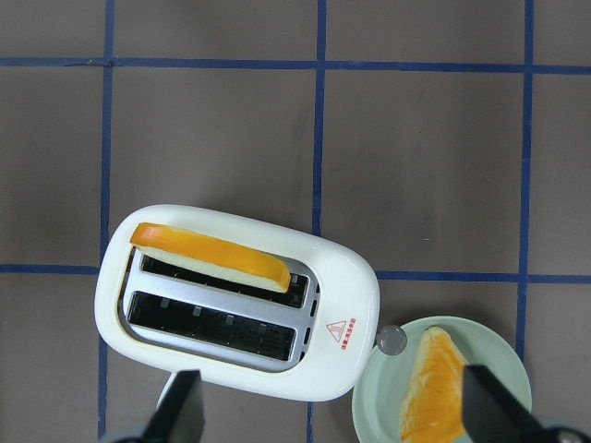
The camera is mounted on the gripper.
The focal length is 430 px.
To grasp the toaster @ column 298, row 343, the jaws have to slide left.
Counting only the direction the gripper points, the toaster is ahead of the jaw tips by 17.1 cm.
